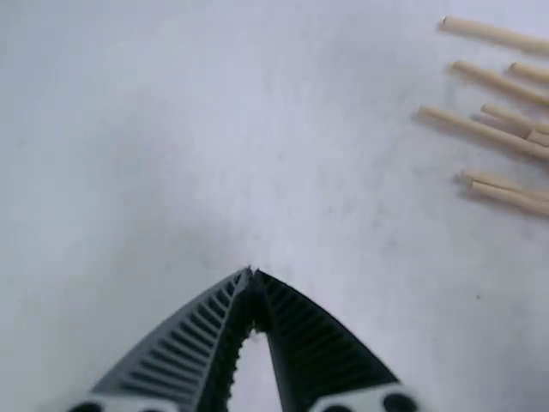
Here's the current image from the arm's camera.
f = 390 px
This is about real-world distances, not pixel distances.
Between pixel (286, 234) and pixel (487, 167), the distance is 9.1 cm.
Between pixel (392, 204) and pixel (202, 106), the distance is 10.2 cm.
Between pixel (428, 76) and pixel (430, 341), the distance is 11.6 cm.
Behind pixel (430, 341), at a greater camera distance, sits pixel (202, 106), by 3.5 cm.
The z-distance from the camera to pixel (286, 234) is 17.6 cm.
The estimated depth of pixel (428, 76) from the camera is 18.0 cm.
